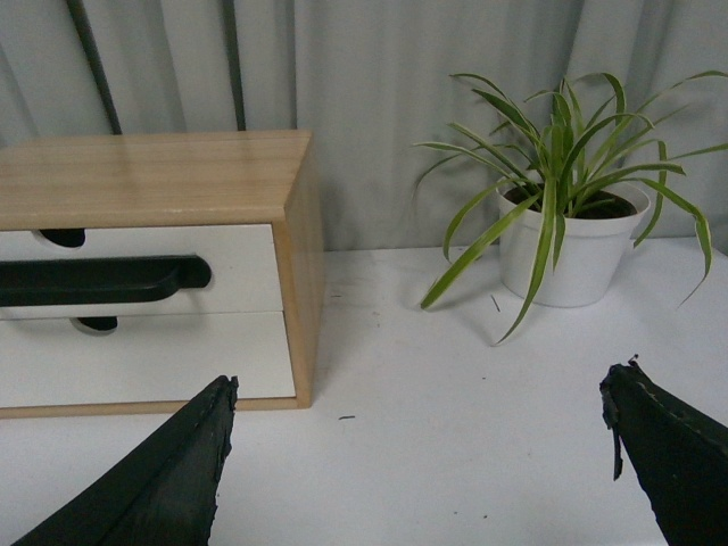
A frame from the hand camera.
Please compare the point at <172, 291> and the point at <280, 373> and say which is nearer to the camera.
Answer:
The point at <172, 291>.
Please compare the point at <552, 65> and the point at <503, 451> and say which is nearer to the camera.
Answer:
The point at <503, 451>.
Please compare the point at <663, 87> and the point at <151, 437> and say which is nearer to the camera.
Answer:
The point at <151, 437>.
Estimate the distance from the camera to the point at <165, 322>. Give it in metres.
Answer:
0.378 m.
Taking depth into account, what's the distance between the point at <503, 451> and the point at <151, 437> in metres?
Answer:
0.375 m.
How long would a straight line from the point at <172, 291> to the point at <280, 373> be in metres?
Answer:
0.127 m.
